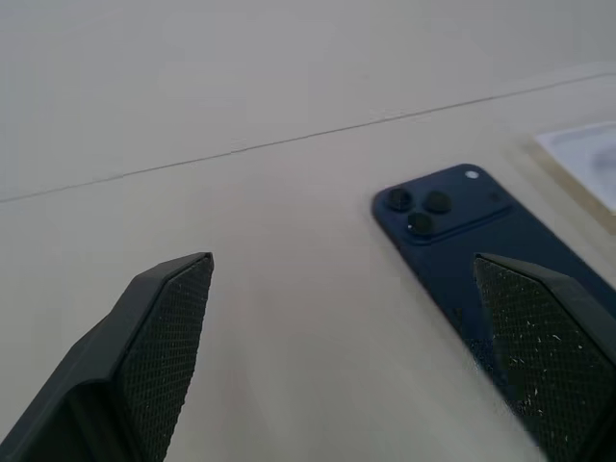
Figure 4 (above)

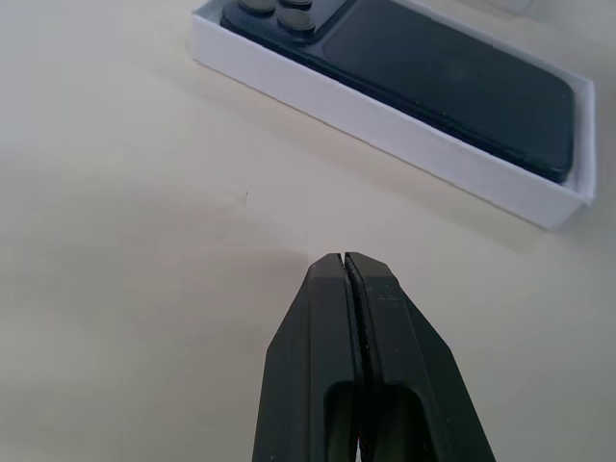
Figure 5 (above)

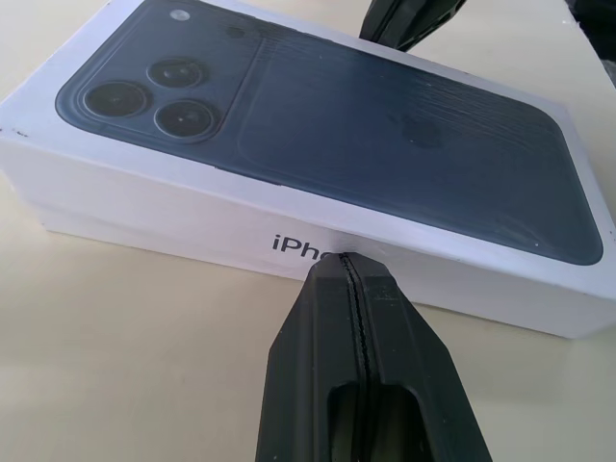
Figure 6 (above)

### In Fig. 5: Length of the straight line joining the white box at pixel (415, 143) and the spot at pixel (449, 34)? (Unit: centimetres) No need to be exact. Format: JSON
{"value_cm": 8}

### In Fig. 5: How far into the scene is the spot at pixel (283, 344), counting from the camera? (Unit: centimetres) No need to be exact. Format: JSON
{"value_cm": 7}

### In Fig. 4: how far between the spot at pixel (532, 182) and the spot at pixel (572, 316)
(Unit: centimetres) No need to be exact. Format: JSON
{"value_cm": 19}

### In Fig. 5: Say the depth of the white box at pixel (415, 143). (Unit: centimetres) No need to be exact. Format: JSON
{"value_cm": 15}

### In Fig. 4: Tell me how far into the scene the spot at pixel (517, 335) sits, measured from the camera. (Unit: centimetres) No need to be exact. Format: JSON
{"value_cm": 8}

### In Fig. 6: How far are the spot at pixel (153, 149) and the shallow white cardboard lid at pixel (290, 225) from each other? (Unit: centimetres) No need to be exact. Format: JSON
{"value_cm": 4}

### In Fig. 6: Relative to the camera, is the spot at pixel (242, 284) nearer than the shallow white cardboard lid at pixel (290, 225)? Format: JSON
{"value": false}

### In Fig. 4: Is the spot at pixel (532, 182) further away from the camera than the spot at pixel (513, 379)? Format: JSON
{"value": true}

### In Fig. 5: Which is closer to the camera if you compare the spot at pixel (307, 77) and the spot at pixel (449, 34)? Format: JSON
{"value": "spot at pixel (307, 77)"}

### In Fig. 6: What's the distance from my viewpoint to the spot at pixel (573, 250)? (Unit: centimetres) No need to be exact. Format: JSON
{"value_cm": 10}

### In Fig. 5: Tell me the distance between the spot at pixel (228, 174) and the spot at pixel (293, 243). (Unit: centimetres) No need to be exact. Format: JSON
{"value_cm": 4}

